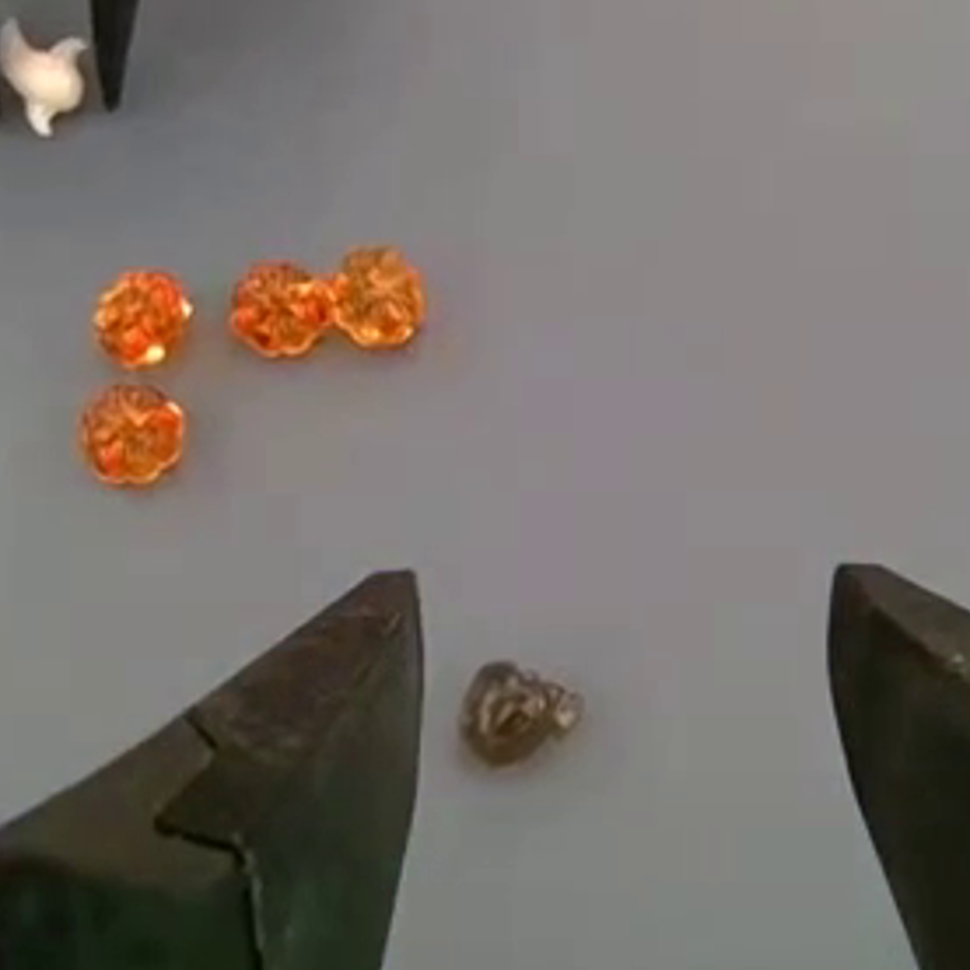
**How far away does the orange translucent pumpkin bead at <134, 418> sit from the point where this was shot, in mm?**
about 255 mm

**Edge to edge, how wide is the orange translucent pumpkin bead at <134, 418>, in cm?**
about 2.2 cm

